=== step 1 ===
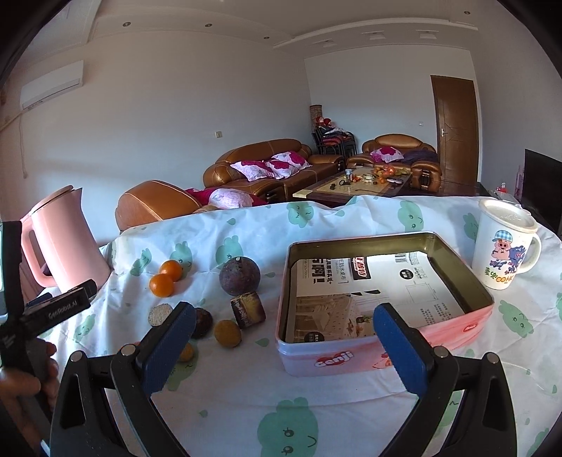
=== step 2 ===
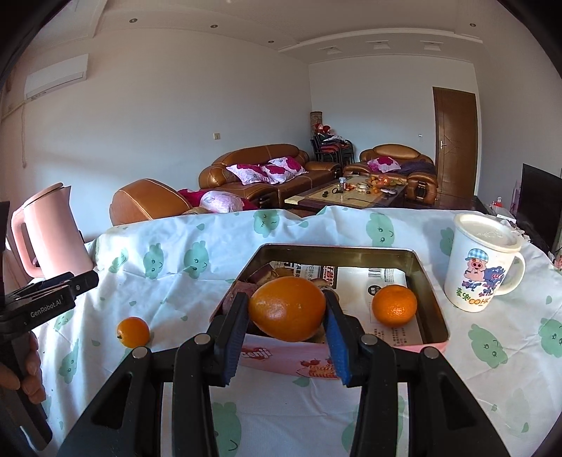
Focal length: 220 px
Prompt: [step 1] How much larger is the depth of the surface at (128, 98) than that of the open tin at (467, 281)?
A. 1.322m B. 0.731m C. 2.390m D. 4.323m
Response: A

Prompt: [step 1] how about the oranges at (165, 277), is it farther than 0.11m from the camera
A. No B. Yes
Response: B

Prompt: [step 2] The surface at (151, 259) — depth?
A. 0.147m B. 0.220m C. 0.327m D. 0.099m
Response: C

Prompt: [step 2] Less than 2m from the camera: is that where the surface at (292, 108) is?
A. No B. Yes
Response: A

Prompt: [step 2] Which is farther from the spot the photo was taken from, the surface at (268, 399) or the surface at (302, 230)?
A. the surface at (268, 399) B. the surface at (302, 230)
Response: B

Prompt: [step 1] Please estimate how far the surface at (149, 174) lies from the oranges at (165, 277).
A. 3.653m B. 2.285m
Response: B

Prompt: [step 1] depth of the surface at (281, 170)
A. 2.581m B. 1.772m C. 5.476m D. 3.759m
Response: A

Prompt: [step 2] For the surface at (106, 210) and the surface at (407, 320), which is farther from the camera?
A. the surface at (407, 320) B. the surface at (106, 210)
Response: B

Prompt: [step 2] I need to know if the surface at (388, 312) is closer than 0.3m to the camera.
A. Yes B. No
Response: A

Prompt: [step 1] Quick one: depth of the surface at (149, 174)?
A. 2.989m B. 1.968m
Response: B

